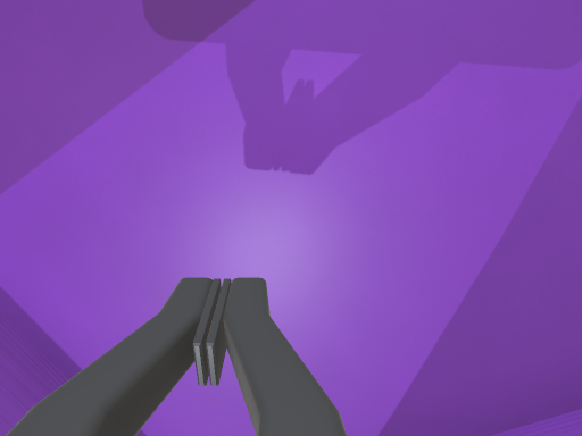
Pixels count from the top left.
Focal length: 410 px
What depth does the camera see the bin located at (307, 189) at?
Options: 28.9 centimetres | 15.5 centimetres
Answer: 15.5 centimetres
Measure the bin located at (307, 189) to point (337, 387), straight line.
Options: 4.4 centimetres | 6.6 centimetres | 9.9 centimetres
Answer: 9.9 centimetres
Of the two, point (402, 196) and point (476, 65), which one is farther back?
Options: point (402, 196) | point (476, 65)
Answer: point (402, 196)
Which is farther out, point (337, 387) or point (382, 173)?
Options: point (382, 173) | point (337, 387)
Answer: point (337, 387)
If I'm looking through this camera, how far away is point (524, 100)?
Options: 20.2 centimetres | 13.4 centimetres
Answer: 13.4 centimetres
